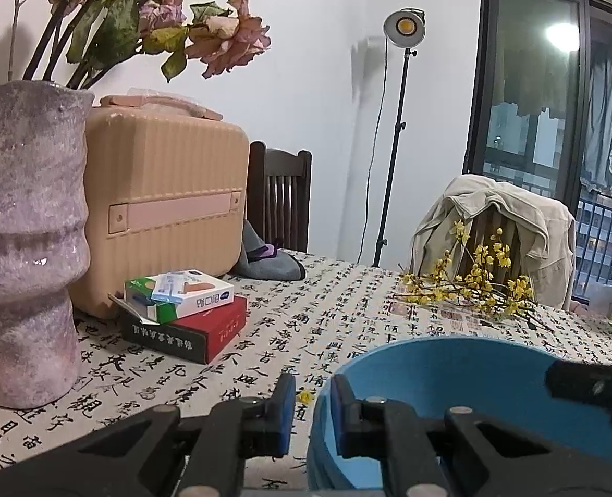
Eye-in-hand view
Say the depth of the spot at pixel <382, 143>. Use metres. 1.95 meters.
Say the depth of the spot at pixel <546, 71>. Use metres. 1.82 meters.
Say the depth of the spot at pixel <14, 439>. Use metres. 0.20 meters.
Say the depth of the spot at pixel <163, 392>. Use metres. 0.31 meters.
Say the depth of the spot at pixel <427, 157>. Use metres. 1.95 meters.
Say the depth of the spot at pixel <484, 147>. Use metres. 2.00 meters.
